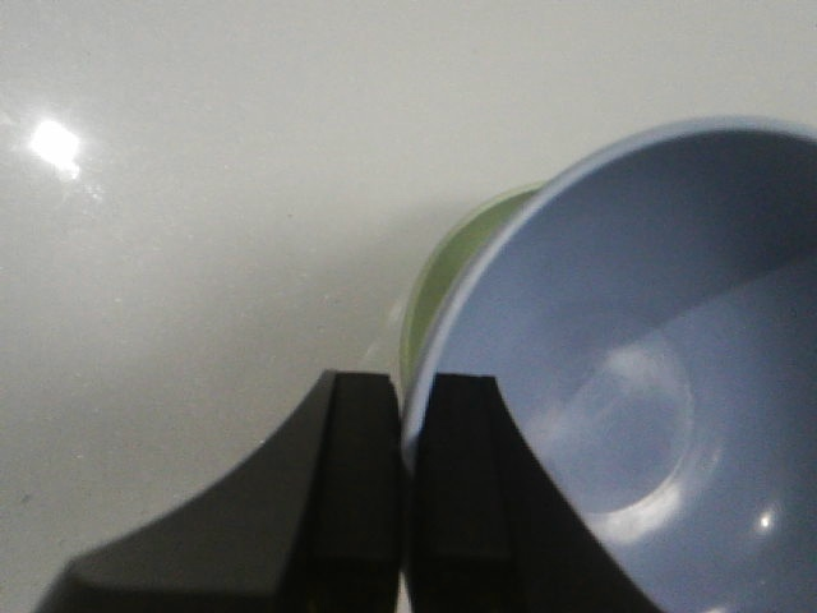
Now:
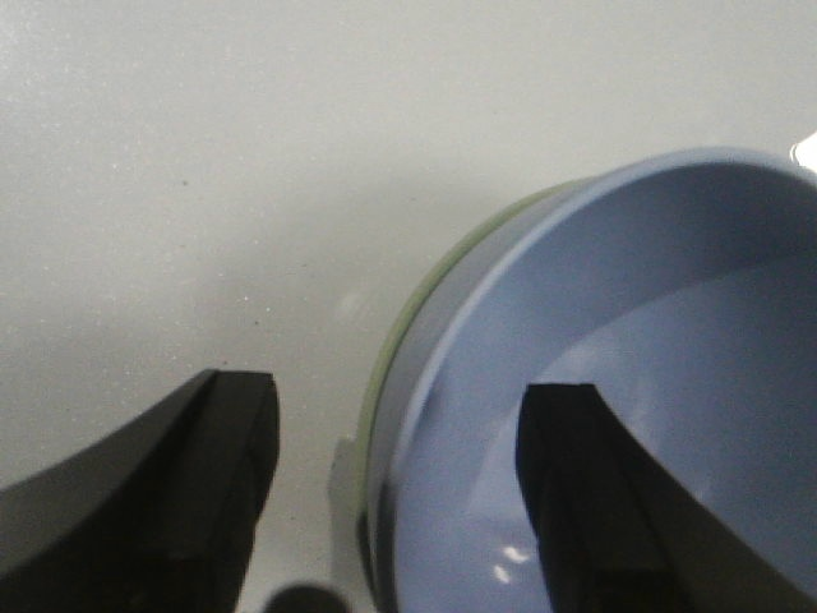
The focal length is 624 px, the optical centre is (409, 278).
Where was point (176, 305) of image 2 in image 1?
[289, 293]
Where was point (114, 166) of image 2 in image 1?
[248, 208]
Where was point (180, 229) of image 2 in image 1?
[290, 244]
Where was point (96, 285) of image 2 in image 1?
[240, 282]
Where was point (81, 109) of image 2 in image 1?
[228, 175]
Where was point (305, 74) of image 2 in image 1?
[363, 142]
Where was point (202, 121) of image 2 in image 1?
[300, 177]
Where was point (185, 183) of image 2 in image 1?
[292, 215]
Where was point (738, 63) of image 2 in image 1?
[669, 106]
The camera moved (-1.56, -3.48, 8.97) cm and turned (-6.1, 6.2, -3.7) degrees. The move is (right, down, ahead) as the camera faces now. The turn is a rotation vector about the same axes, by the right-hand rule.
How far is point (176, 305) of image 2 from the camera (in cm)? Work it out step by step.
Same point in image 1: (289, 293)
Lens distortion: small
With the camera's turn undone = (289, 293) rotated by (6.1, -6.2, 3.7) degrees = (218, 216)
Shift in y = 216 − 305 = -89 px
Pixels from centre = 216 − 278 = -62 px
Depth = (focal length × move down − pixels from centre × move ahead) ÷ shift = (624 × (-3.48) − (-62) × 8.97) ÷ (-89) = (-2171.52 − (-556.14)) ÷ (-89) = -1615.38 ÷ (-89) = 18.2 cm
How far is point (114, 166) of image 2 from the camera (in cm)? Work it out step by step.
Same point in image 1: (248, 208)
Lens distortion: small
With the camera's turn undone = (248, 208) rotated by (6.1, -6.2, 3.7) degrees = (177, 123)
Shift in x = 177 − 114 = 63 px
Pixels from centre = 177 − 409 = -232 px
Depth = (focal length × move right − pixels from centre × move ahead) ÷ shift = (624 × (-1.56) − (-232) × 8.97) ÷ 63 = (-973.44 − (-2081.04)) ÷ 63 = 1107.6 ÷ 63 = 17.6 cm
